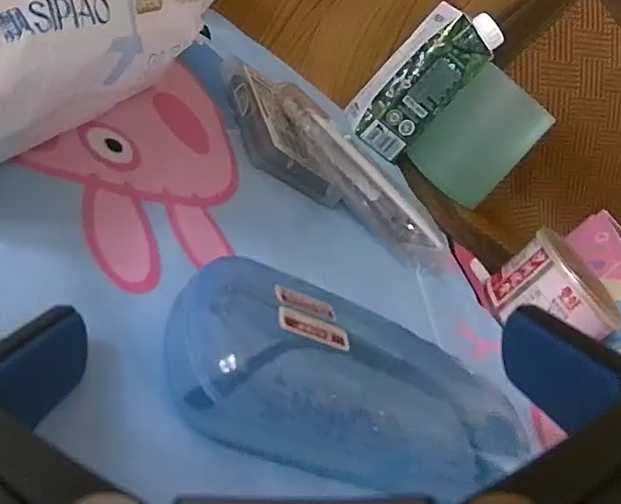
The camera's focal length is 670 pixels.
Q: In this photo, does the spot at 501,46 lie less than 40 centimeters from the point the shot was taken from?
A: no
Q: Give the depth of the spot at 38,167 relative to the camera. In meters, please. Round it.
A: 0.19 meters
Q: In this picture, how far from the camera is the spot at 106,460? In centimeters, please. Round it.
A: 14 centimeters
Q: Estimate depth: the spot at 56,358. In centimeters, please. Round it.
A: 13 centimeters
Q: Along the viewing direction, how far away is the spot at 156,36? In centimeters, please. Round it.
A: 22 centimeters
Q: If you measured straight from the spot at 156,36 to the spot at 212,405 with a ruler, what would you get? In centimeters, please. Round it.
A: 13 centimeters
